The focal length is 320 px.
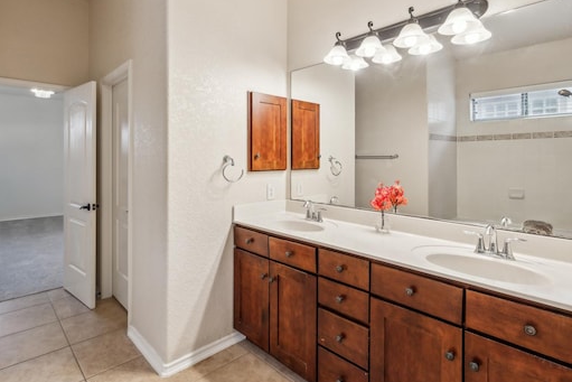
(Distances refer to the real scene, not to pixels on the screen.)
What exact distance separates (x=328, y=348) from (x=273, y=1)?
251cm

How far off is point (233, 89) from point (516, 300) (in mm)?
1944

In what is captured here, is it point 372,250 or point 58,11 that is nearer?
point 372,250

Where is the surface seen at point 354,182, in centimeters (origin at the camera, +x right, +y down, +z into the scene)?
(49, -7, 236)

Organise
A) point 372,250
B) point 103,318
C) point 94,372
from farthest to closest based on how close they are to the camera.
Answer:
point 103,318, point 94,372, point 372,250

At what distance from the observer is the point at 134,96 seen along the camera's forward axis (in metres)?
2.25

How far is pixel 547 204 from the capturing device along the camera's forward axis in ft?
5.28

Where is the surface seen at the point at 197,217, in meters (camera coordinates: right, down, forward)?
(-0.59, 0.17, 2.11)

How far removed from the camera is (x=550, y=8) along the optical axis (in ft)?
5.05

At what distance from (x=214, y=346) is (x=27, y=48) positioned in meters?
3.17

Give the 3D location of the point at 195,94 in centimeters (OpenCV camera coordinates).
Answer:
(-60, -63, 203)

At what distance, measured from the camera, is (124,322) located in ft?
8.60

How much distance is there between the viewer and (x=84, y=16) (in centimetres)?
311

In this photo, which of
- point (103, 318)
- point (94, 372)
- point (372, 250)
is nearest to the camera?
point (372, 250)

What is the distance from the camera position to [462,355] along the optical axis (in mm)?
1280

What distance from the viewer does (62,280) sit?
3416mm

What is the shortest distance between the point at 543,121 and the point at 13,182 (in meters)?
8.64

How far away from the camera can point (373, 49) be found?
2016 millimetres

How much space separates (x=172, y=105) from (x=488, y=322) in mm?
1867

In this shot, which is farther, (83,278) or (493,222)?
(83,278)

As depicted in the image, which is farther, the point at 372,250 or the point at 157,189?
the point at 157,189

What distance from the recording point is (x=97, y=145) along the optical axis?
295cm

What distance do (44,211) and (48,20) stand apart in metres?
5.61
